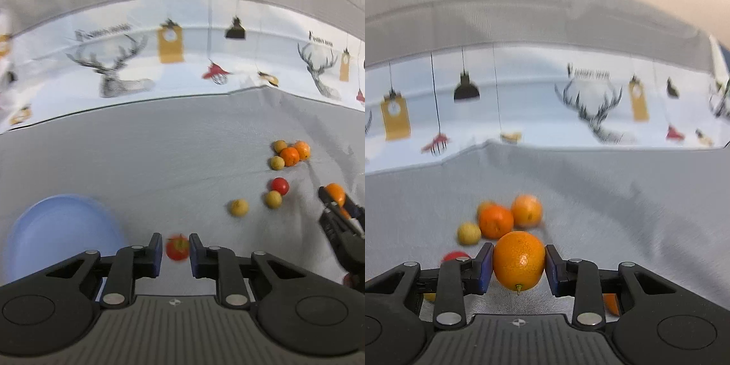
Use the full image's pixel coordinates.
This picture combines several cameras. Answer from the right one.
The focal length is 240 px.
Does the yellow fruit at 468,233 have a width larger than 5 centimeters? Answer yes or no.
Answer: no
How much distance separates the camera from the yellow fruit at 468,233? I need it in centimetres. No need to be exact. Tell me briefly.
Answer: The range from the camera to the yellow fruit at 468,233 is 24 centimeters.
